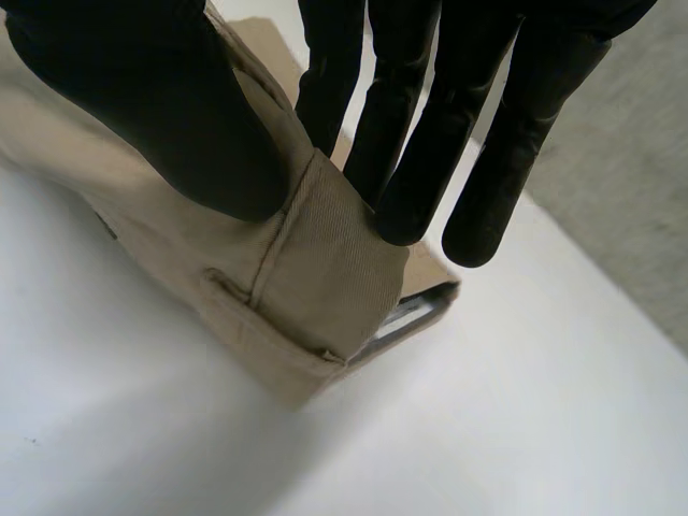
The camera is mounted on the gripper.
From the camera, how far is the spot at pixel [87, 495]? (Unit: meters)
0.183 meters.
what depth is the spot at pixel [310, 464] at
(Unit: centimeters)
23.9 centimeters.
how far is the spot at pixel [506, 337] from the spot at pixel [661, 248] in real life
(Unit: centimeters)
40.1 centimeters.
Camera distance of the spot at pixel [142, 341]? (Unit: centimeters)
23.6 centimeters.
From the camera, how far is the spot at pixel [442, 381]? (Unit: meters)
0.334 meters.
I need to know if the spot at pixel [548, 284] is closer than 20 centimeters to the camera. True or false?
False.
